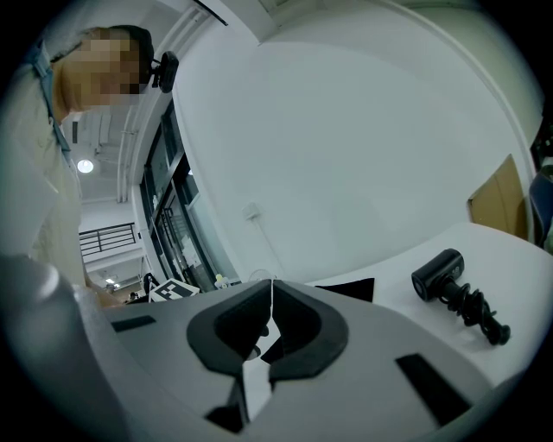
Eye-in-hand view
> In this picture, how far from the camera is the spot at (345, 161)?
A: 0.28 meters B: 0.52 meters C: 0.98 meters D: 1.85 meters
B
> I'd like the distance from the camera to the spot at (193, 165).
A: 0.49 meters B: 1.01 meters C: 0.24 meters D: 0.12 meters
B
> How far from the camera would you say the spot at (206, 161) is?
A: 2.11 meters B: 1.41 meters C: 0.94 meters
C
> Give the depth of the spot at (372, 254) relative to the camera.
A: 0.07 meters B: 0.27 meters C: 0.14 meters D: 0.52 meters
D
> Work out how far the spot at (206, 161) is from the spot at (193, 165).
A: 0.44 meters B: 0.19 meters C: 0.29 meters D: 0.67 meters
B
> the depth at the spot at (355, 190)?
A: 0.52 meters B: 0.33 meters
A
